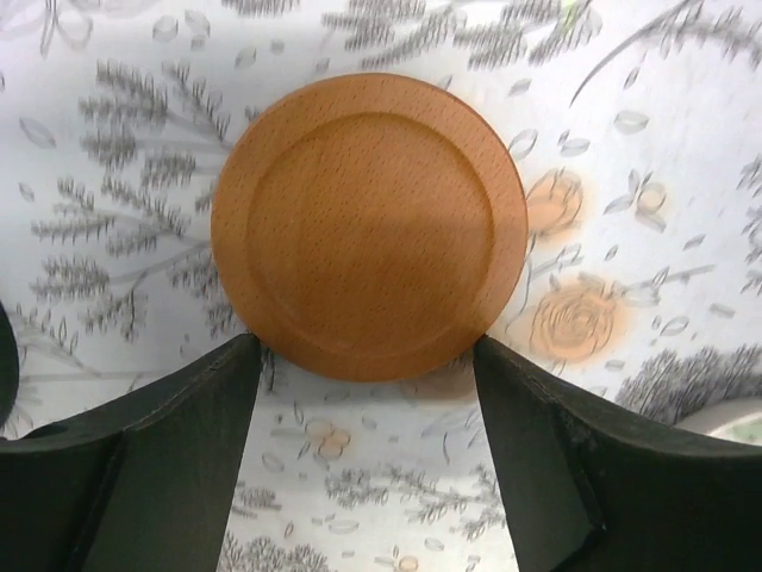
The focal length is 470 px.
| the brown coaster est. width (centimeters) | 9 |
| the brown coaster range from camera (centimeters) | 13 |
